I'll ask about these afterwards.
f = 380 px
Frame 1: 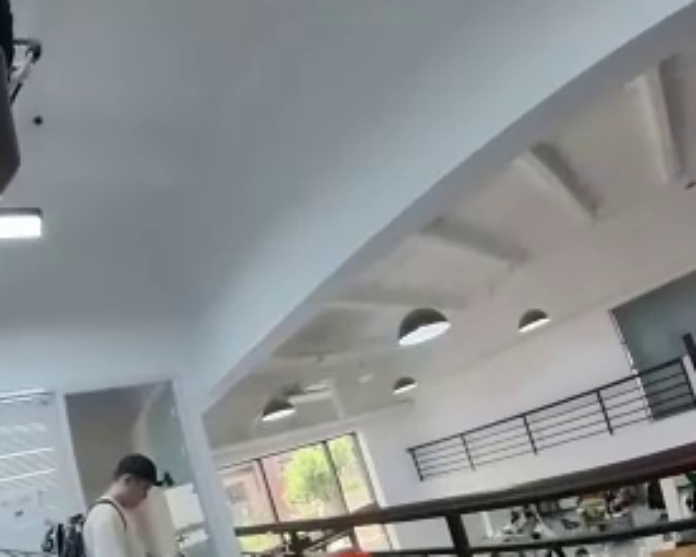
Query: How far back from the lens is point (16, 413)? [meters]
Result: Approximately 1.75 m
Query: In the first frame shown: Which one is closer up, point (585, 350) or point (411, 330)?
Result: Point (411, 330)
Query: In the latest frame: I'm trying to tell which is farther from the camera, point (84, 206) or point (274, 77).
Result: Point (84, 206)
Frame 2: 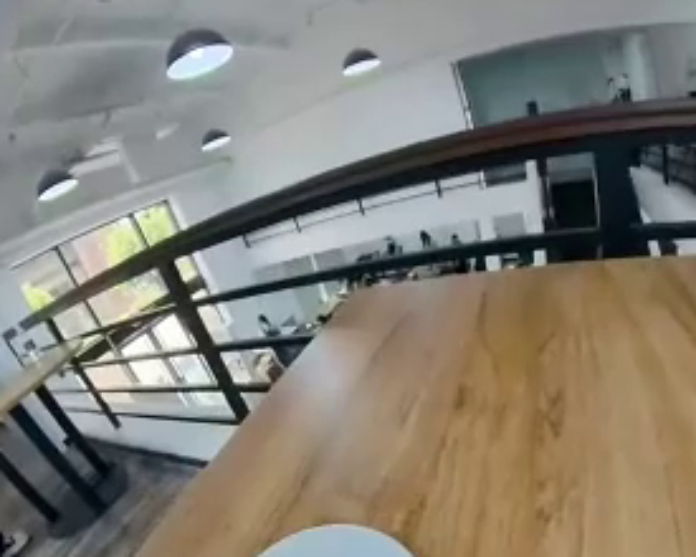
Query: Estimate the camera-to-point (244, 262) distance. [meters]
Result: Approximately 7.33 m
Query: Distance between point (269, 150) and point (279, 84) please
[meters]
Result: Approximately 1.26 m
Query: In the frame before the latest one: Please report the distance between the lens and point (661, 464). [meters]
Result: Approximately 0.79 m
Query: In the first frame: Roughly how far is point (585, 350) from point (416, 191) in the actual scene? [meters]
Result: Approximately 5.06 m
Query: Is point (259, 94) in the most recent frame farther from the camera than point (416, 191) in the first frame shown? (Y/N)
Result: Y
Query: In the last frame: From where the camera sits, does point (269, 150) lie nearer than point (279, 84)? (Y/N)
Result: N
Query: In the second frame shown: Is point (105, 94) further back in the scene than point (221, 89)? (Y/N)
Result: N
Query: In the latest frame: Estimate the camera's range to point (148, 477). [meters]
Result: Approximately 1.40 m
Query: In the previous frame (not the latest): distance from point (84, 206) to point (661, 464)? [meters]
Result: Approximately 3.10 m
